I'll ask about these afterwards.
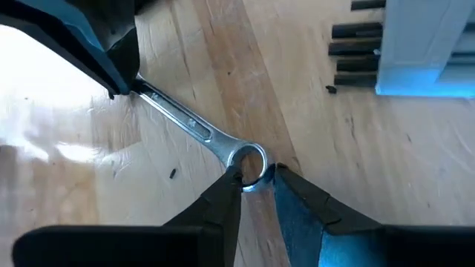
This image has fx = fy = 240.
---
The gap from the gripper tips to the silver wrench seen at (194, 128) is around 0.041 metres.
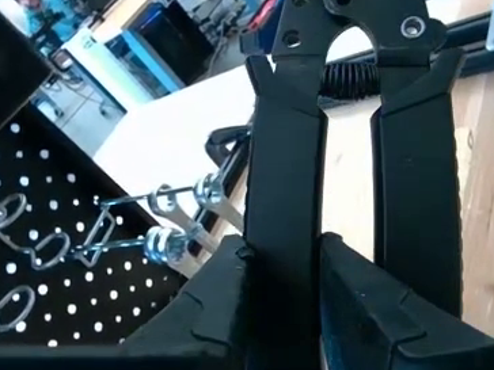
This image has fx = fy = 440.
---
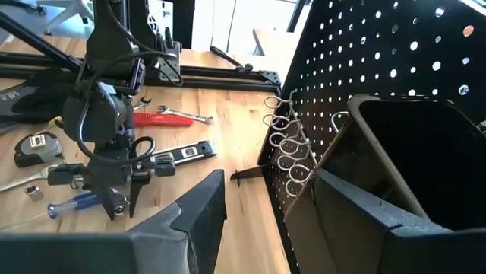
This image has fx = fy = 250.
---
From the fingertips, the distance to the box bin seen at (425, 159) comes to 0.128 metres.
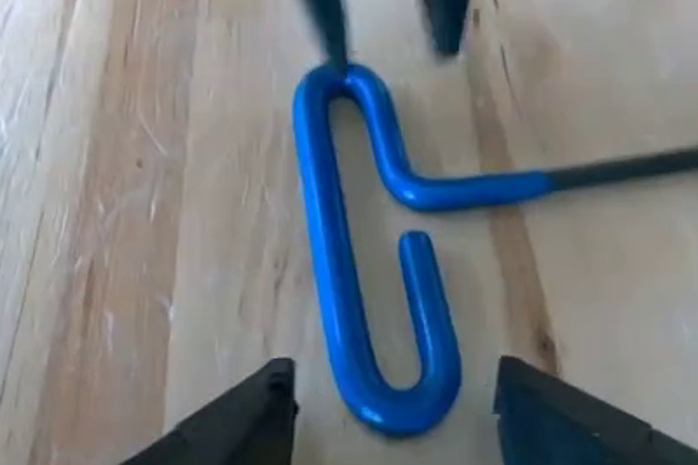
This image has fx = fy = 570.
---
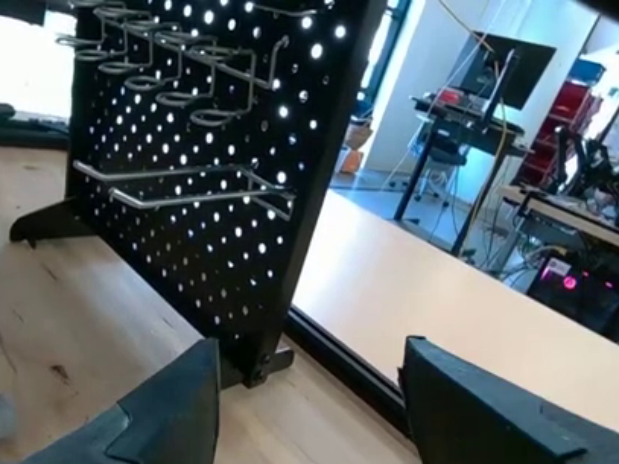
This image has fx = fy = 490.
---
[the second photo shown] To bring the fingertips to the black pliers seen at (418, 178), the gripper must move 0.026 metres to the right, 0.024 metres up and 0.009 metres back.
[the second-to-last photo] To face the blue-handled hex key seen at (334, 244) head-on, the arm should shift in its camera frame up.
